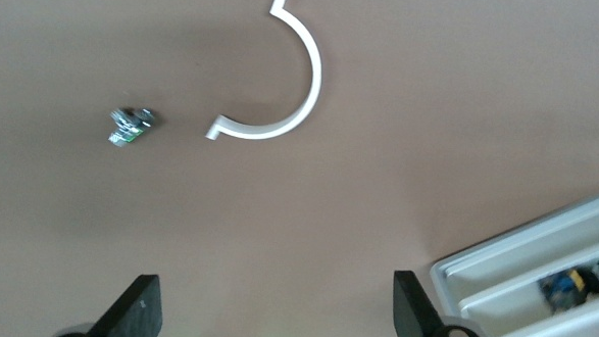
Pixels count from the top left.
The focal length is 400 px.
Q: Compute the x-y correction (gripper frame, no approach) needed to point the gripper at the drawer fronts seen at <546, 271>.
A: 29.3 centimeters to the right; 12.5 centimeters down.
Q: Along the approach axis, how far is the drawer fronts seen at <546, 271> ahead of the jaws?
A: 28.4 centimeters.
